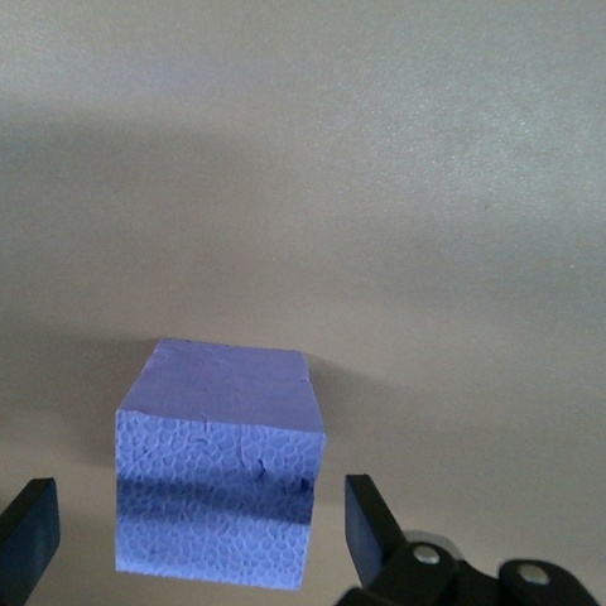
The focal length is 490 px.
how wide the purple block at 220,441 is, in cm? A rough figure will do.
Roughly 6 centimetres
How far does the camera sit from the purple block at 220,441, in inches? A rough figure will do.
Roughly 5 inches
